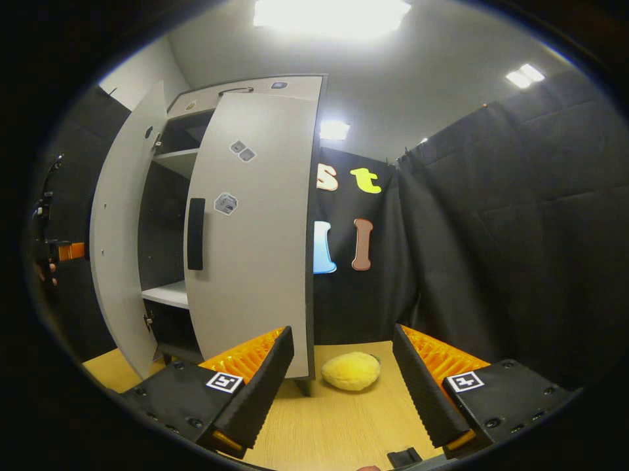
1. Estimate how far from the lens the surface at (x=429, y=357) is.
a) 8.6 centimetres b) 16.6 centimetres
a
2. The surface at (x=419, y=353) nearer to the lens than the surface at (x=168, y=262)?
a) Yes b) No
a
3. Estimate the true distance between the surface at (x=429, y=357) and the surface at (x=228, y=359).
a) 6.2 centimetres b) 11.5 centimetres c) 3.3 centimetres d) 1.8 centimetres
b
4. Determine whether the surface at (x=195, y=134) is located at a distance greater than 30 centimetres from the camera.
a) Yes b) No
a
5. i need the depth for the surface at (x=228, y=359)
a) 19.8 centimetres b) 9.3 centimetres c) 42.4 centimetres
b
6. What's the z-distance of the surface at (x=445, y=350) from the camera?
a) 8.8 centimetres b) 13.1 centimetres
a
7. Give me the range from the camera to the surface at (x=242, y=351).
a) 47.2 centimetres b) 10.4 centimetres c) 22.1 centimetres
b
